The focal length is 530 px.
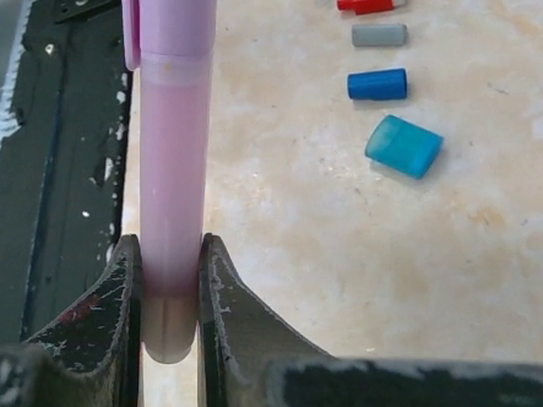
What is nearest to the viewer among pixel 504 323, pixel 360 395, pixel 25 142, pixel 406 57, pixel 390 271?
pixel 360 395

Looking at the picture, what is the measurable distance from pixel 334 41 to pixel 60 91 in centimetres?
21.8

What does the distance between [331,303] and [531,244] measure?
9.4 cm

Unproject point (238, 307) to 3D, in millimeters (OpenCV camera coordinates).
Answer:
(-6, 18, 96)

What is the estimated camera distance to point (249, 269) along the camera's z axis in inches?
11.76

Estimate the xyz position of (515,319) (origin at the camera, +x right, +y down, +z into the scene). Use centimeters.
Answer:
(10.4, 5.0, 25.1)

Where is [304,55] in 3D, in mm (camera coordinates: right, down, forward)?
(20, -96, 346)

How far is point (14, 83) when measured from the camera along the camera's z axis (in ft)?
1.41

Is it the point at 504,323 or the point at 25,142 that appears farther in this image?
the point at 25,142

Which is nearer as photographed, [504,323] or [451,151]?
[504,323]

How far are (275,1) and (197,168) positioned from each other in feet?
0.97

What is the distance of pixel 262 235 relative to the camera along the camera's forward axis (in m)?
0.30

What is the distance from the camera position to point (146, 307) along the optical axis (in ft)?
0.31

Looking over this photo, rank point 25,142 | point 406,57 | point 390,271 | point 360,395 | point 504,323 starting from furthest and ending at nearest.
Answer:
point 25,142, point 406,57, point 390,271, point 504,323, point 360,395

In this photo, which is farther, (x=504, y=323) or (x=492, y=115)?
(x=492, y=115)

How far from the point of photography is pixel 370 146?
11.42 inches

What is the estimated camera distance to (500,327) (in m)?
0.25

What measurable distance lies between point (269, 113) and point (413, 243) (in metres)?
0.12

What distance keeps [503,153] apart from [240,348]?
240 mm

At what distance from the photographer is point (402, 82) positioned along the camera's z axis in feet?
0.99

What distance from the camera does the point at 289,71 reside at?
34.5cm

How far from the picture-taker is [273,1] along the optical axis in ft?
1.23

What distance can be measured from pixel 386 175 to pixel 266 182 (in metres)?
0.07
